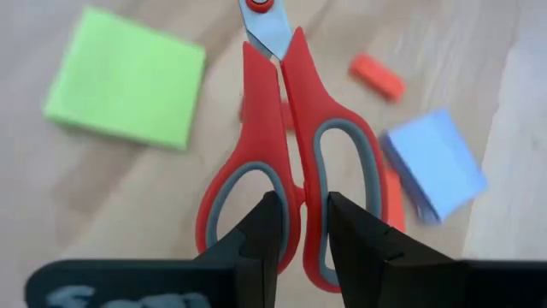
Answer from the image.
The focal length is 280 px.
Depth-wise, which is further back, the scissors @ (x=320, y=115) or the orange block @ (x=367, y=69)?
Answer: The orange block.
